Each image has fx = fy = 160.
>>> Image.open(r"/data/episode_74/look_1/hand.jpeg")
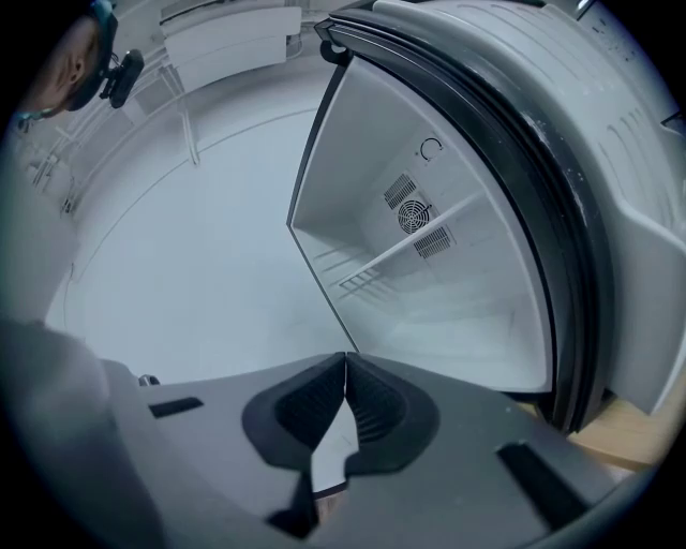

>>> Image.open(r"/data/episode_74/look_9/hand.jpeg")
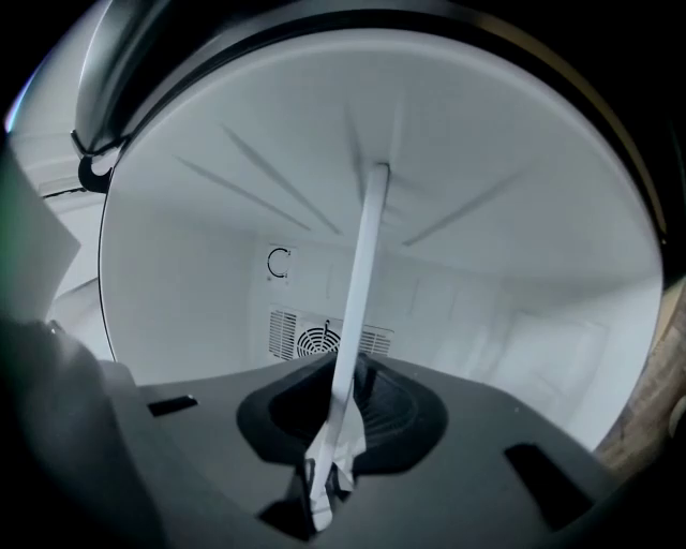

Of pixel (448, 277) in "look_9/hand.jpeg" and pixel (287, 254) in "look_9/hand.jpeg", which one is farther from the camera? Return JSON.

{"result": "pixel (287, 254) in \"look_9/hand.jpeg\""}

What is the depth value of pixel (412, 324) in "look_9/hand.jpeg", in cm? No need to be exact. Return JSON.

{"result_cm": 22}

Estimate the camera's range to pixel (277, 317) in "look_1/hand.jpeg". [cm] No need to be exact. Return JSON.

{"result_cm": 62}

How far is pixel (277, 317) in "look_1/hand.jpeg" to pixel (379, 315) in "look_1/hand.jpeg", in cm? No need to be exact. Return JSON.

{"result_cm": 42}

